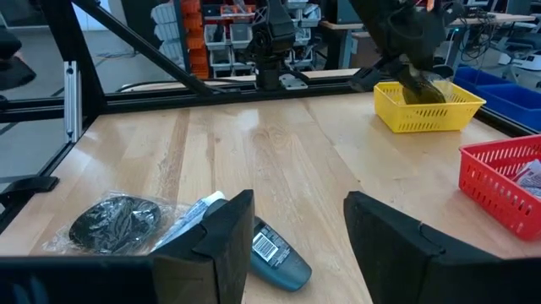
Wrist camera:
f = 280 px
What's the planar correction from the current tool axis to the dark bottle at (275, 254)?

Left 0.7cm and down 11.0cm

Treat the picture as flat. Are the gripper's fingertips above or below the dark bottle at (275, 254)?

Above

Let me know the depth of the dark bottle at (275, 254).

Approx. 23.8cm

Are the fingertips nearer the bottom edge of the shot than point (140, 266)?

No

